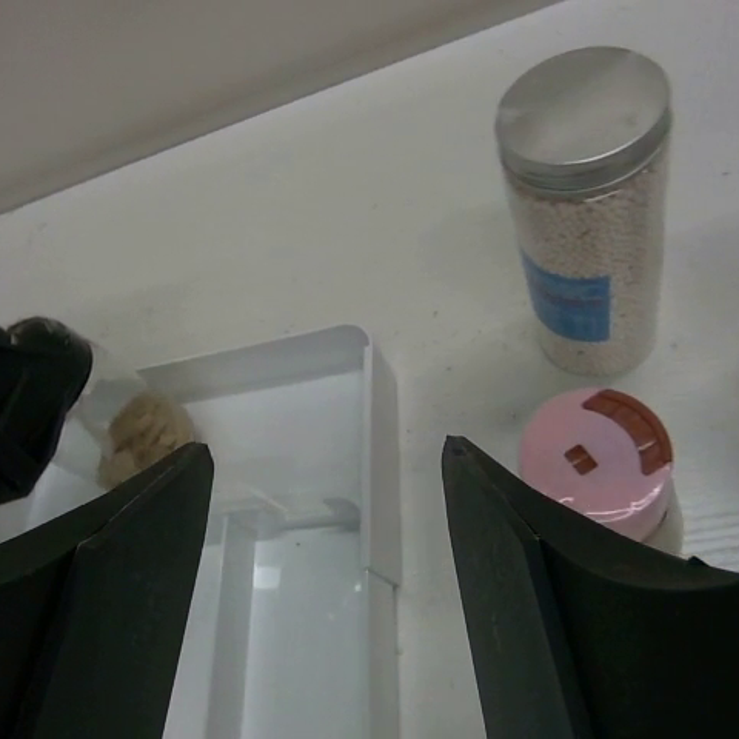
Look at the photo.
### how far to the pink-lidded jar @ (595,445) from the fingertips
94 mm

